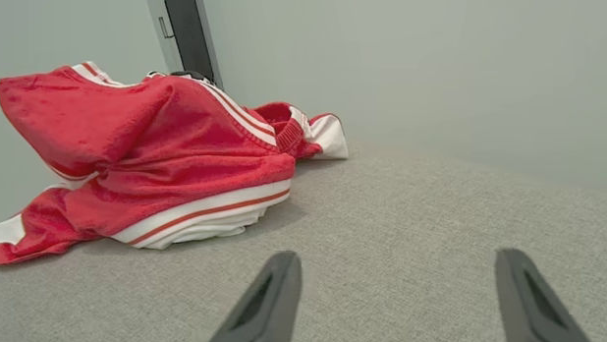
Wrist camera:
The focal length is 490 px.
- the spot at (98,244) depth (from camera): 40.9 cm
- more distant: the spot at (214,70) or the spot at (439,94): The spot at (214,70)
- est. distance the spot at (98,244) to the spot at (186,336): 16.0 cm
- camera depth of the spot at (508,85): 69.2 cm
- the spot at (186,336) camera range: 28.4 cm
